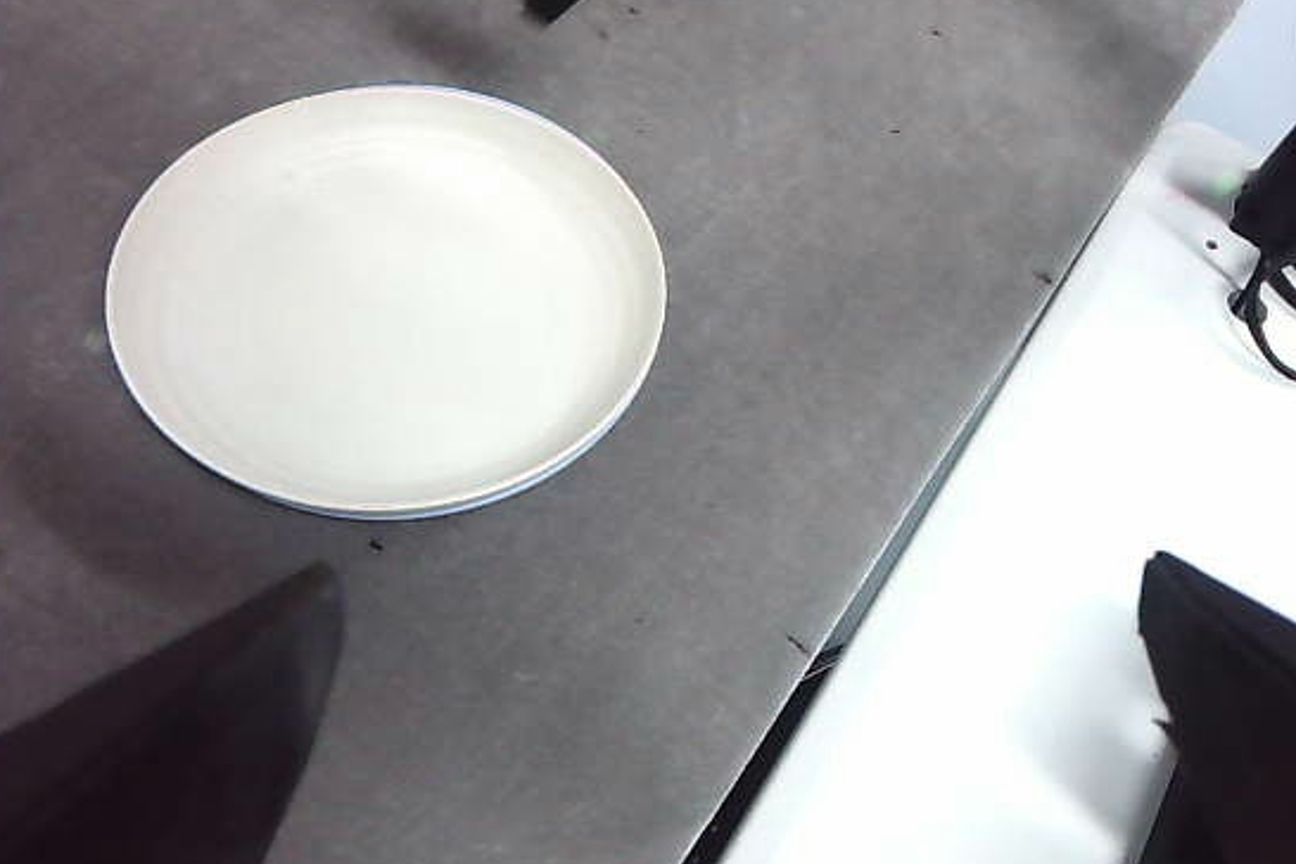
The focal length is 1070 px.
The white plate — how wide is it in reality, in millimetres?
Answer:
203 mm.
